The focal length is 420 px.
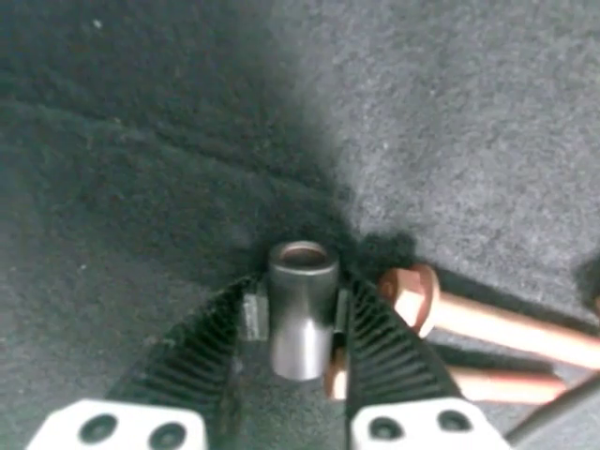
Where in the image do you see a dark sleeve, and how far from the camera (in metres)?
(302, 314), 0.119 metres

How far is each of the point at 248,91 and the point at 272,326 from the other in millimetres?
67

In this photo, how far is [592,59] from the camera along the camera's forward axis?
0.360 ft

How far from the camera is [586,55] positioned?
0.359ft

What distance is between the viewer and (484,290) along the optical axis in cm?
14.2

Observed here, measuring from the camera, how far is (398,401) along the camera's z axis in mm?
83

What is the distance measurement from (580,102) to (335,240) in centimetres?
7.8

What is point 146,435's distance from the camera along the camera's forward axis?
72 mm

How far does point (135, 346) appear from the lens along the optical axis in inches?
6.21

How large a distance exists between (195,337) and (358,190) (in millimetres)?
63

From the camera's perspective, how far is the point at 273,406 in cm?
16.4

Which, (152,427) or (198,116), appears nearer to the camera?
(152,427)

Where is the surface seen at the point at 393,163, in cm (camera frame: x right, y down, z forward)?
(2.8, -1.6, 12.4)

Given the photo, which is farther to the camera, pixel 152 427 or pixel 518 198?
pixel 518 198

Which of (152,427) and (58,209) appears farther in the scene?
(58,209)

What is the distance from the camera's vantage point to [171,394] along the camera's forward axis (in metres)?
0.083

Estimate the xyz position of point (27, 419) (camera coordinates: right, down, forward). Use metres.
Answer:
(-0.113, 0.084, 0.179)

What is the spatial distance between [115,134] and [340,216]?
2.74 inches
